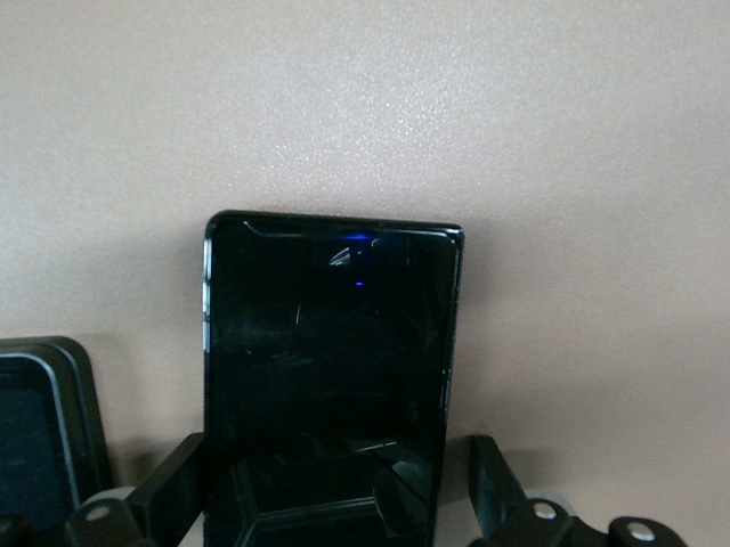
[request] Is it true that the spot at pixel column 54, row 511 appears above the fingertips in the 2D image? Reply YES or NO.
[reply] NO
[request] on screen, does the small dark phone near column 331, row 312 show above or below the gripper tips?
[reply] above
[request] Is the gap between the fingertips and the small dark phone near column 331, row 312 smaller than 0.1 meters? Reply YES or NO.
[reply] YES
